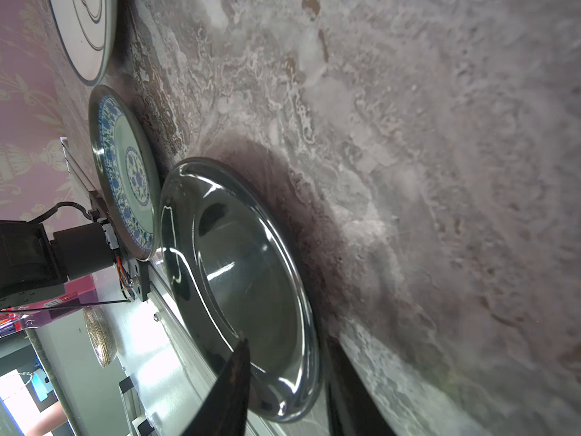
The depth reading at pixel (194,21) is 5 in.
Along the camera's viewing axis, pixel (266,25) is 4 in out.
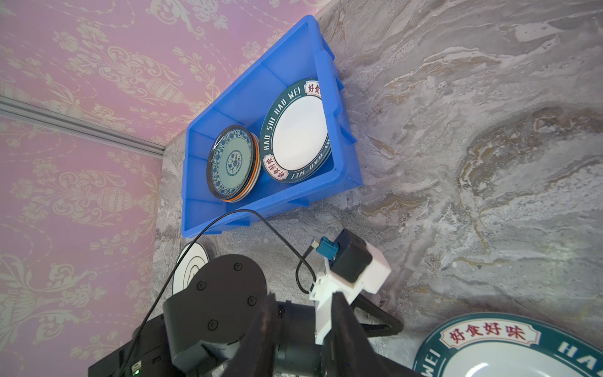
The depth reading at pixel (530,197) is 8 in.
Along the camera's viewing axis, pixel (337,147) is 9 in out.
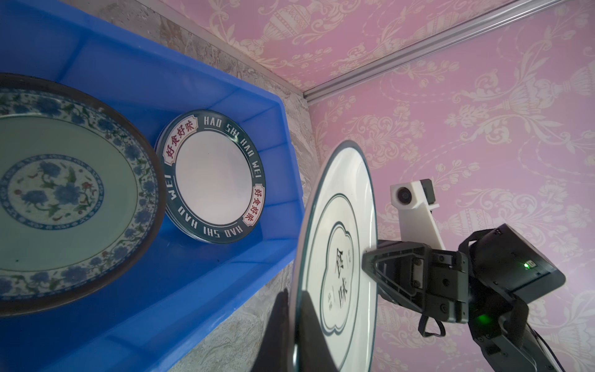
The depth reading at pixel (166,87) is 9 in.
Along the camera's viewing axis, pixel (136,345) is 7 in out.
